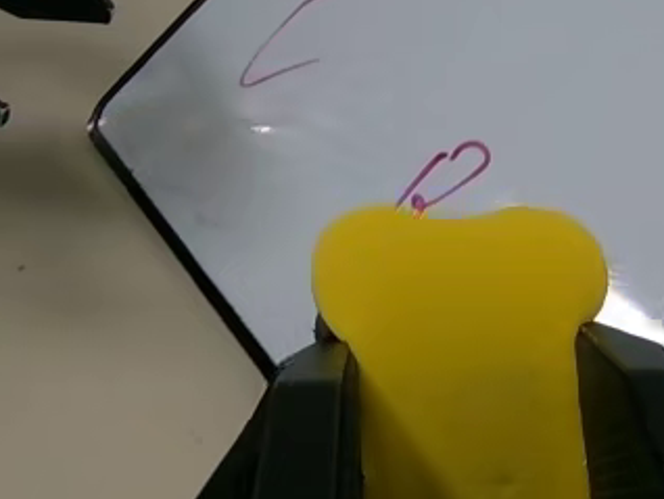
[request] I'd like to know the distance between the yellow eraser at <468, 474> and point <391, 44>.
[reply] 176 millimeters.
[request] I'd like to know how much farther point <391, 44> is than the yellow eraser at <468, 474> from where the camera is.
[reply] 155 millimeters.
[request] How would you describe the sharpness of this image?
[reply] Slightly soft and low-resolution
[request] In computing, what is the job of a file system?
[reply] A file system organizes how data is stored and retrieved on a storage device.
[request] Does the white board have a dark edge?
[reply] Yes, it does
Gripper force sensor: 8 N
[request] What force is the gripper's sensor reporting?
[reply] The gripper's force sensor reports 8 N.
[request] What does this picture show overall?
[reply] A gripper with dark jaws holds a yellow object over a shiny white board that has reddish-purple marker strokes on it.
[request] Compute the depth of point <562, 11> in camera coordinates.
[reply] 219 millimeters.
